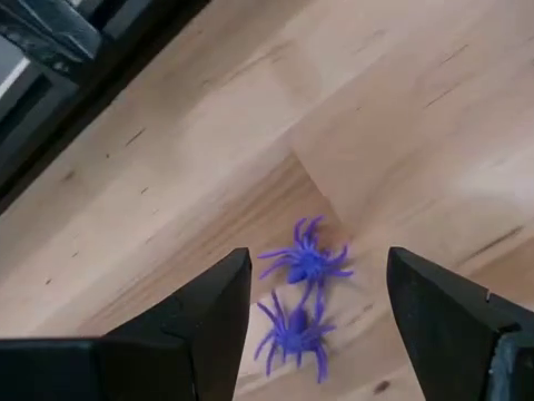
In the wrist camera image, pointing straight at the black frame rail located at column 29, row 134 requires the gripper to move up.
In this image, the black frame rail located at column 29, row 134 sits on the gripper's left.
